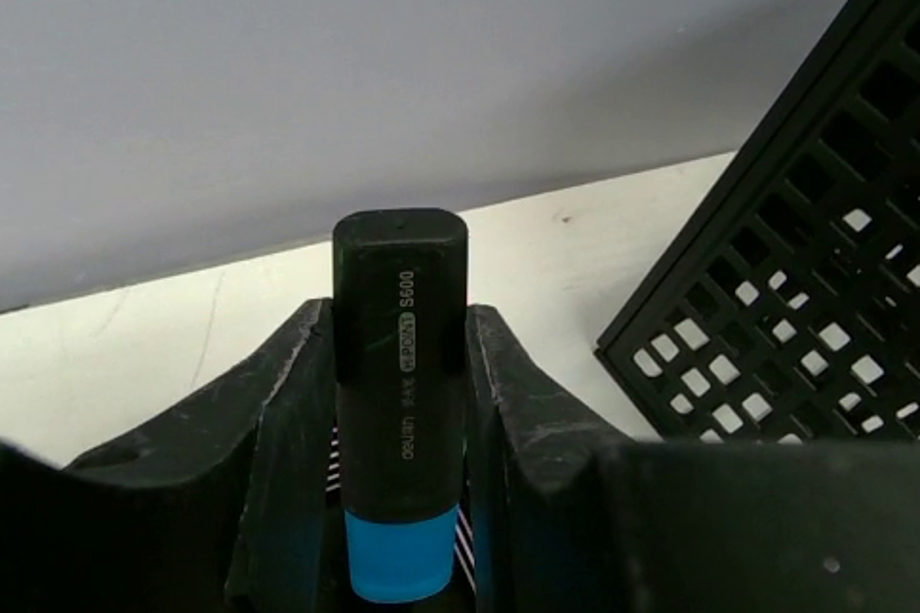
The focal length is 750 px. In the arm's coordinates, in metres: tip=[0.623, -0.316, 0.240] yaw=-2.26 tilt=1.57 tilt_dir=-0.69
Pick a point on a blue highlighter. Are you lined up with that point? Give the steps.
Blue highlighter: at (399, 259)
Where the gripper would land if lowered straight down: (402, 321)
Offset right in the image ≈ -0.004 m
Offset up in the image ≈ 0.000 m
Image right, in the arm's axes = (cos(yaw), sin(yaw)) = (cos(-2.26), sin(-2.26)) = (-0.636, -0.772)
Image up, in the arm's axes = (-sin(yaw), cos(yaw)) = (0.772, -0.636)
Move = offset right * image right + offset up * image up = -0.004 * (-0.636, -0.772) + 0.000 * (0.772, -0.636) = (0.003, 0.003) m
Target = tip + move = (0.623, -0.316) + (0.003, 0.003) = (0.626, -0.313) m
Length of the move = sqrt(0.003^2 + 0.003^2) = 0.004 m
Lined up (within 0.02 m)? 0.004 < 0.02, so yes
